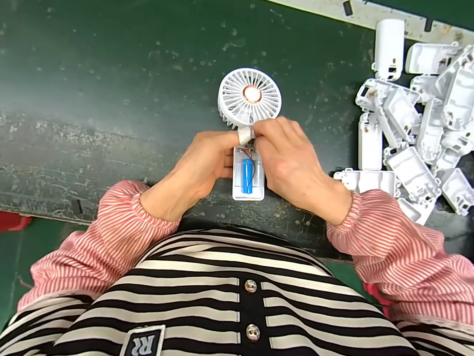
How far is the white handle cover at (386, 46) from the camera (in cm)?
34.0
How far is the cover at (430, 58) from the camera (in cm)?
34.7
